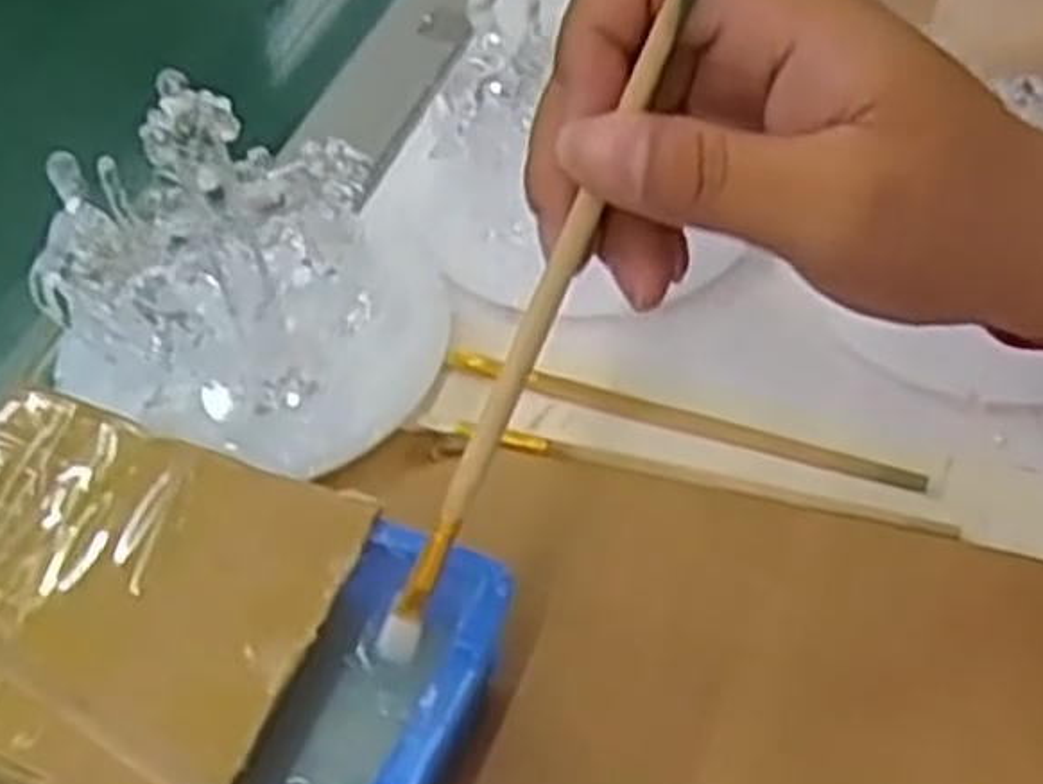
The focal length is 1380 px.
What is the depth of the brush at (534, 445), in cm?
42.7
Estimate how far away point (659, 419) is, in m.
0.442
